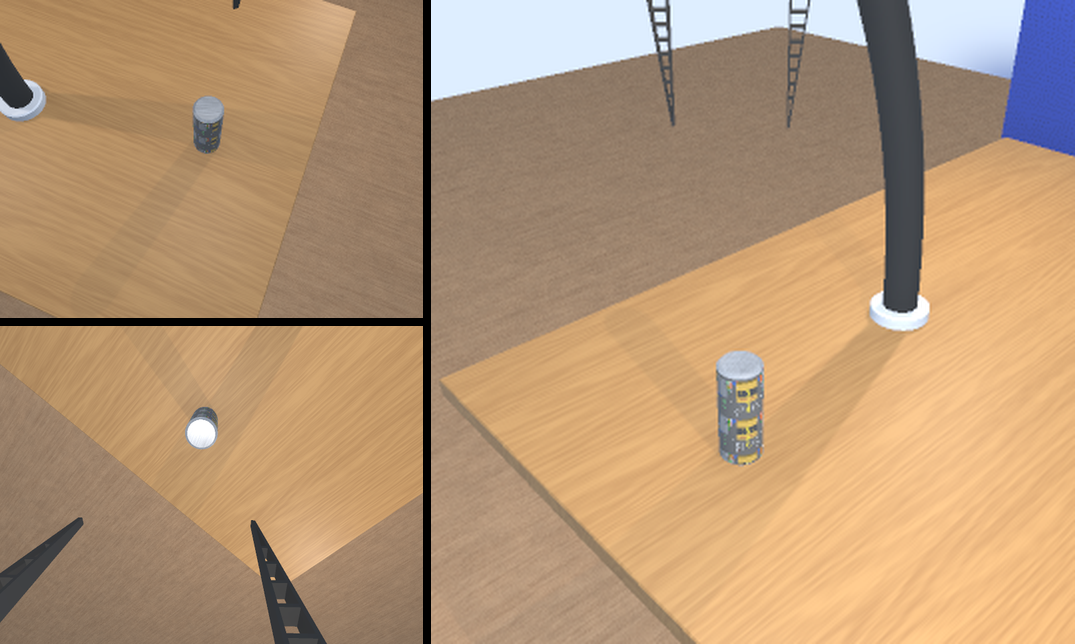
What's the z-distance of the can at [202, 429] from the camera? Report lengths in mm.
397 millimetres
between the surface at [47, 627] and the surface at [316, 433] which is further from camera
the surface at [47, 627]
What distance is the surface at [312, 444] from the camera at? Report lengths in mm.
540 millimetres
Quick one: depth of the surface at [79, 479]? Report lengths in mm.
1522 millimetres
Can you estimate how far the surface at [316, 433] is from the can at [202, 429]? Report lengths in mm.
272 millimetres
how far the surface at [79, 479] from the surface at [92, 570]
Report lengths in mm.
719 millimetres
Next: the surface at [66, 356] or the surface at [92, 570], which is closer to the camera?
the surface at [66, 356]
